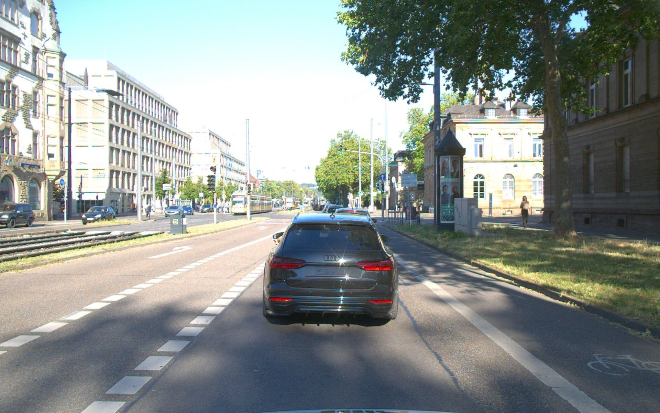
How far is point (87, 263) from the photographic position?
47.3 feet

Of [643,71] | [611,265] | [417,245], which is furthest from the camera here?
[643,71]

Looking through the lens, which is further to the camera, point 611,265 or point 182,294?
point 611,265

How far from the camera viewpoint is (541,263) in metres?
13.3

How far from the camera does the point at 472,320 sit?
25.2 feet

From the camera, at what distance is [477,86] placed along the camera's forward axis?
25.7 meters

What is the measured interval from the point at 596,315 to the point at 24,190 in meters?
50.3

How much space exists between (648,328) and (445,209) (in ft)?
74.1

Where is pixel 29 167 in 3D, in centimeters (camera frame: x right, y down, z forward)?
(-2661, -295, 4828)

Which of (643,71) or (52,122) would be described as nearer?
(643,71)

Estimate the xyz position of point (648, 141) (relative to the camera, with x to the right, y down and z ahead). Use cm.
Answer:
(1367, -255, 2421)

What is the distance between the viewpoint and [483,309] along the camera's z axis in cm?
854

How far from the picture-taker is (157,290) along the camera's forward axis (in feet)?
32.8

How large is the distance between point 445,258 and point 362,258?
1108 centimetres

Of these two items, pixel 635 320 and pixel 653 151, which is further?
pixel 653 151

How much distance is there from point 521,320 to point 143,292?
628 cm

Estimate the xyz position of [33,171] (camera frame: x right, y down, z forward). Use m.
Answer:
(-26.91, -2.66, 49.50)

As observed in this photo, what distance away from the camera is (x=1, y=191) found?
44.4 m

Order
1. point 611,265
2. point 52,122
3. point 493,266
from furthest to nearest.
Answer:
point 52,122 → point 493,266 → point 611,265

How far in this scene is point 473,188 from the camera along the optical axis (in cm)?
6901

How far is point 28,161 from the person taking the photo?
48741 millimetres

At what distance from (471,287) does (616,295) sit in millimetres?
2710

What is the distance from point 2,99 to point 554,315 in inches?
1930
